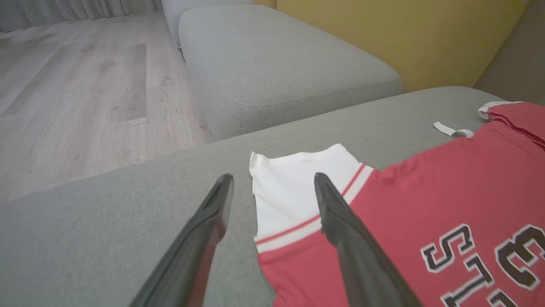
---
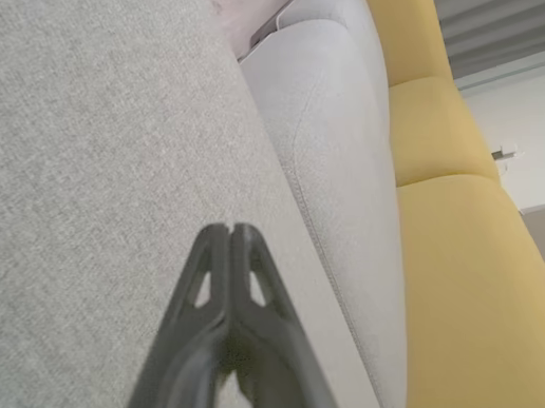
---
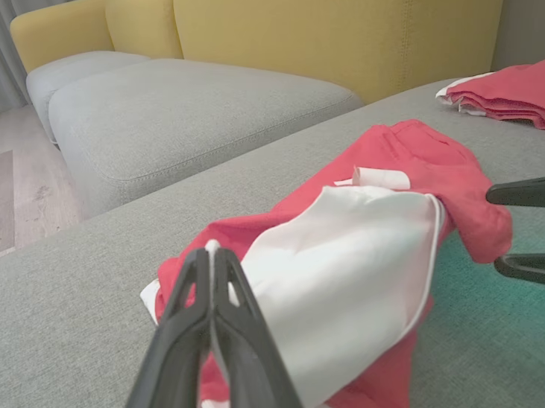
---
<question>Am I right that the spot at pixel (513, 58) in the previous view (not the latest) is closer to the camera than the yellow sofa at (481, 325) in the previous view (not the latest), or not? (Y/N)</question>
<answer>N.</answer>
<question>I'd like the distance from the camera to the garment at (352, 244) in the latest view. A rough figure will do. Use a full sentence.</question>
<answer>The garment at (352, 244) in the latest view is at a depth of 139 mm.</answer>
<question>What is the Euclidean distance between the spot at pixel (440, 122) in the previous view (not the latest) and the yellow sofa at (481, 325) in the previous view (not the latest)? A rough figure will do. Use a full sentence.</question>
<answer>The vector from the spot at pixel (440, 122) in the previous view (not the latest) to the yellow sofa at (481, 325) in the previous view (not the latest) has a length of 1183 mm.</answer>
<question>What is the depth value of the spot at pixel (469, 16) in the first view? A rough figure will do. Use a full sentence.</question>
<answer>In camera coordinates, the spot at pixel (469, 16) in the first view has a depth of 486 mm.</answer>
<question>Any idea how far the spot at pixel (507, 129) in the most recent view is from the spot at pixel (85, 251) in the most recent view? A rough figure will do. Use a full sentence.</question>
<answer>A string stretched from the spot at pixel (507, 129) in the most recent view to the spot at pixel (85, 251) in the most recent view would measure 446 mm.</answer>
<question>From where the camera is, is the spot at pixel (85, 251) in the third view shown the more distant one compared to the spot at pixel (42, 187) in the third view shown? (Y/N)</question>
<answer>N.</answer>
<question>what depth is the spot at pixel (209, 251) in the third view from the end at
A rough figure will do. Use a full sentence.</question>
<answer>From where the picture was taken, the spot at pixel (209, 251) in the third view from the end is about 72 mm away.</answer>
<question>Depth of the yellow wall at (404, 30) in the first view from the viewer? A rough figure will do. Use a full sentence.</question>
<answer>The estimated depth of the yellow wall at (404, 30) in the first view from the camera is 613 mm.</answer>
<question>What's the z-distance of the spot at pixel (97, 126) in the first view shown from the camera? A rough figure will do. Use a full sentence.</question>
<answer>The spot at pixel (97, 126) in the first view shown sits 924 mm from the camera.</answer>
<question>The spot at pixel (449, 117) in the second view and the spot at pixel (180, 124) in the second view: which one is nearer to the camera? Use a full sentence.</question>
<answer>Measured from the camera, the closer of the spot at pixel (449, 117) in the second view and the spot at pixel (180, 124) in the second view is the spot at pixel (180, 124) in the second view.</answer>
